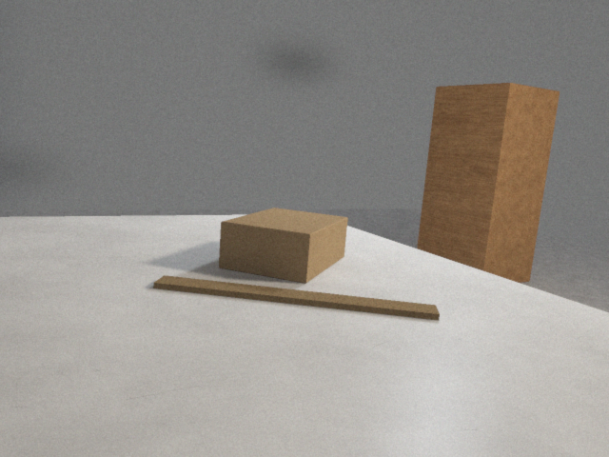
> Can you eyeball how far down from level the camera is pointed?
~10°
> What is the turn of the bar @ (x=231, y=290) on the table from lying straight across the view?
~7°
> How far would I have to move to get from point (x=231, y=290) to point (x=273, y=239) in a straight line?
~2.5 inches
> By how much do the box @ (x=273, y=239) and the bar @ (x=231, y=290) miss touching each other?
~1.2 inches
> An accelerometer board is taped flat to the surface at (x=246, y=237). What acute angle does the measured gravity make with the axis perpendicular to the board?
~90°
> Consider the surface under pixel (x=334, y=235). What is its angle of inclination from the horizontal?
~90°
